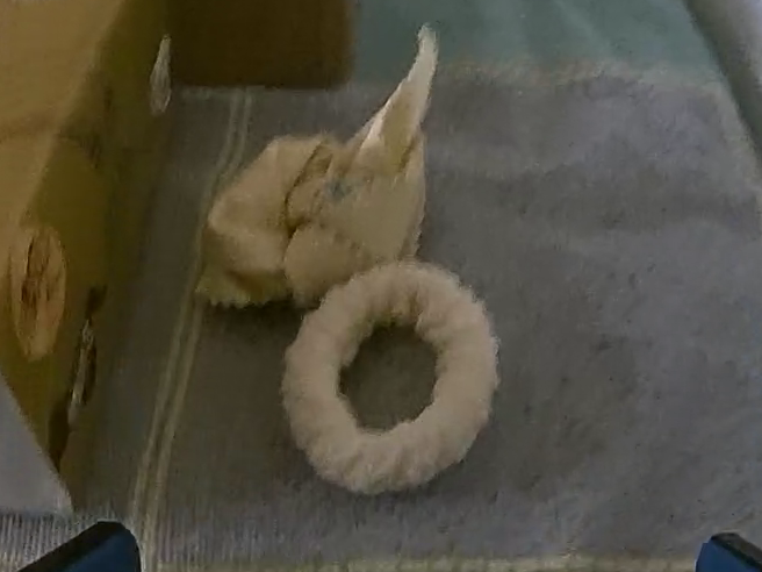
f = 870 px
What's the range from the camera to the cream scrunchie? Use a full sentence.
In this image, the depth of the cream scrunchie is roughly 171 millimetres.
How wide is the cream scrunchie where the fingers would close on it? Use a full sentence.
From the image, the width of the cream scrunchie is estimated at 43 millimetres.
